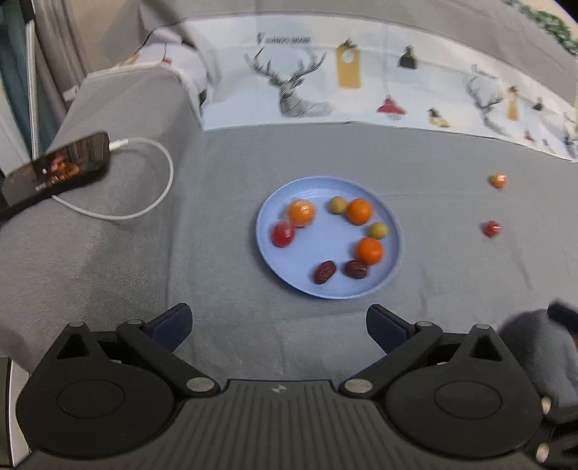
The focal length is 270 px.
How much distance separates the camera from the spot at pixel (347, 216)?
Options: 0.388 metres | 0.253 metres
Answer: 0.388 metres
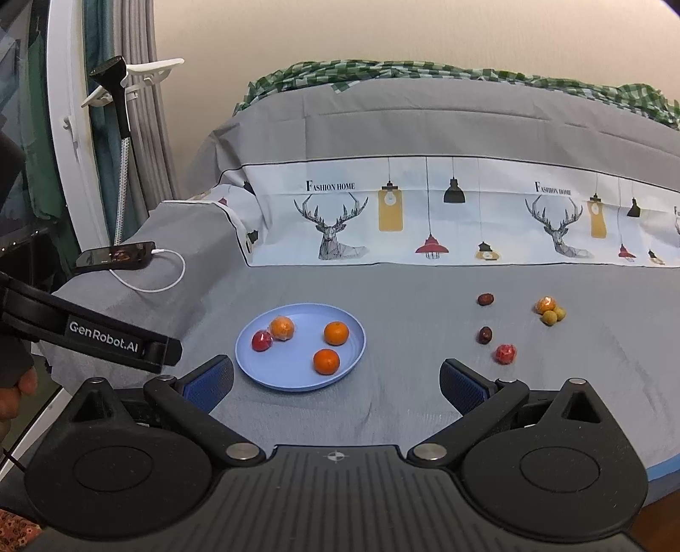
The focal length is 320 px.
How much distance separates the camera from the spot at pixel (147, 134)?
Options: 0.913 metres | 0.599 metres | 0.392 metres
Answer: 0.913 metres
